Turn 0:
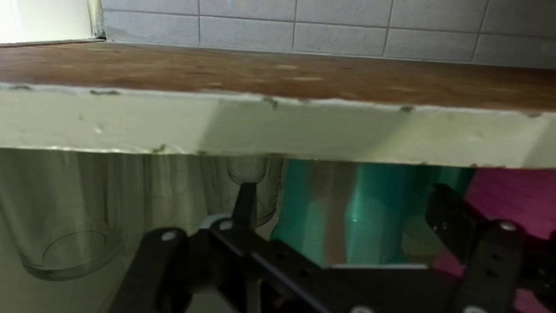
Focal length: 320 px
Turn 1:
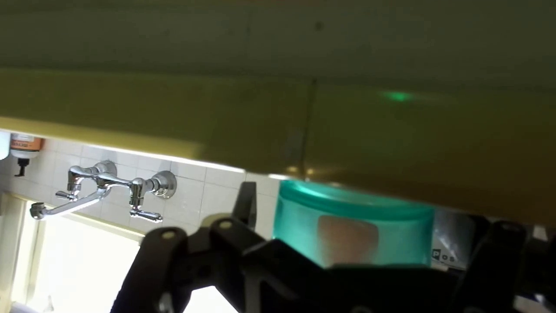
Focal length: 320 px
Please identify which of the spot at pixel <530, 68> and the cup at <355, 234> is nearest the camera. the spot at pixel <530, 68>
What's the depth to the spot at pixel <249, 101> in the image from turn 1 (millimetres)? 95mm
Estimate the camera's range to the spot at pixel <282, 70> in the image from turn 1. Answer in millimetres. 93mm
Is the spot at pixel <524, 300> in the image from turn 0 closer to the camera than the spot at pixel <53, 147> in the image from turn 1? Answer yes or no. yes
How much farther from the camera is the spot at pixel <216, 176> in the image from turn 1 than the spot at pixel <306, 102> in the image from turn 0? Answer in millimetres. 675mm
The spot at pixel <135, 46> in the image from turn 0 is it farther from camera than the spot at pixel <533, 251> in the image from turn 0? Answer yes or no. yes
